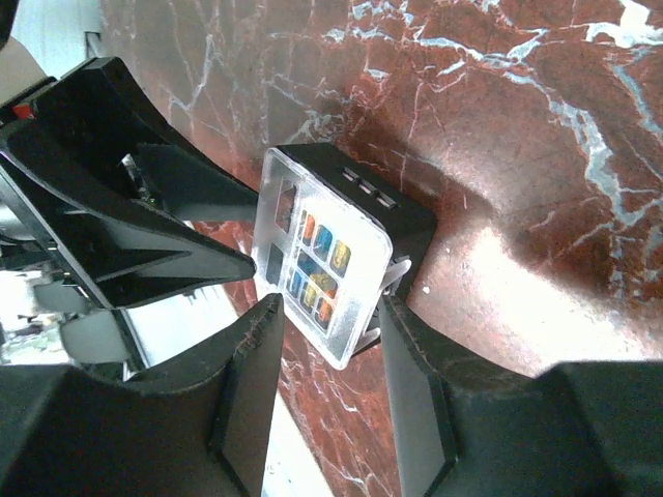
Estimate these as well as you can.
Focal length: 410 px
Query: Depth estimate for the point at (370, 223), please.
Result: Approx. 163 mm
Query: Report the depth value at the cover seen at (322, 264).
Result: Approx. 195 mm
Query: Which object, the point at (102, 203) or the point at (50, 317), has more distance to the camera?
Result: The point at (50, 317)
Query: From the camera's point of view, how much farther is the point at (164, 352) than the point at (77, 249)?
Result: Approx. 441 mm
